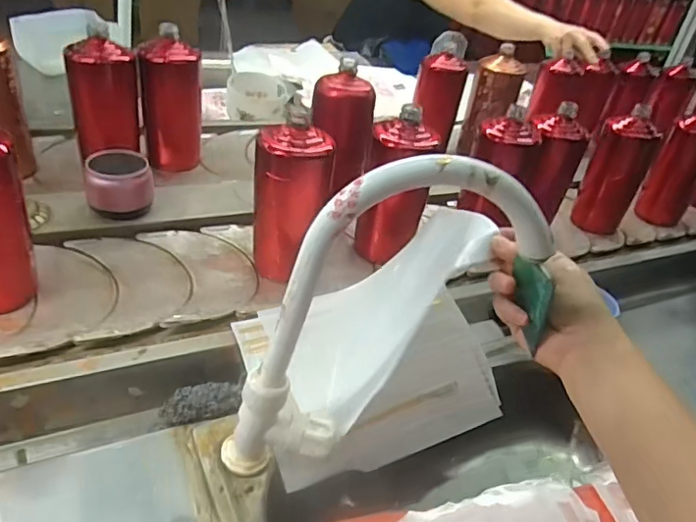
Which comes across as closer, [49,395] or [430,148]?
[49,395]

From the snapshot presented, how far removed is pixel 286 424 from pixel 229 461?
0.213 ft

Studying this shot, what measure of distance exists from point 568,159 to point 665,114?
0.506 m

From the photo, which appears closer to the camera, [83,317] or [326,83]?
[83,317]

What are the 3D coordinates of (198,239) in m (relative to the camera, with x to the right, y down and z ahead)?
(-0.181, -0.026, 0.674)

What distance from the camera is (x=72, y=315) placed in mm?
545

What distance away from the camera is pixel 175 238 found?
667 mm

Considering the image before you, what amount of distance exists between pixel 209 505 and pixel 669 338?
25.71 inches

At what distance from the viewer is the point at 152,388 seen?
1.735 feet

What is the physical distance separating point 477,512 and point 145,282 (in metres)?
0.405

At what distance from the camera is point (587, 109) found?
3.476ft

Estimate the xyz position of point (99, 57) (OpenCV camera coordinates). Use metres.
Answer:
(-0.296, -0.243, 0.667)

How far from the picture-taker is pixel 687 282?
2.720 feet

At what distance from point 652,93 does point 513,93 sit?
1.264 feet

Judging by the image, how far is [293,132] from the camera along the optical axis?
0.558m

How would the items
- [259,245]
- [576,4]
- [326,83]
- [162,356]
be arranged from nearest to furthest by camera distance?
[162,356] → [259,245] → [326,83] → [576,4]

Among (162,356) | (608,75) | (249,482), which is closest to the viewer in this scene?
(249,482)

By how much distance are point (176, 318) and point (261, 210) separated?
0.467ft

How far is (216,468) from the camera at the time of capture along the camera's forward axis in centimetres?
45.9

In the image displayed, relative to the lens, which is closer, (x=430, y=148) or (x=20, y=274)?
(x=20, y=274)

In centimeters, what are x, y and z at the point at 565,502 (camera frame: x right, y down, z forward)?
(18.8, 20.9, 47.1)

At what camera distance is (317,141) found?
564 millimetres

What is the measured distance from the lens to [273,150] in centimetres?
55.7
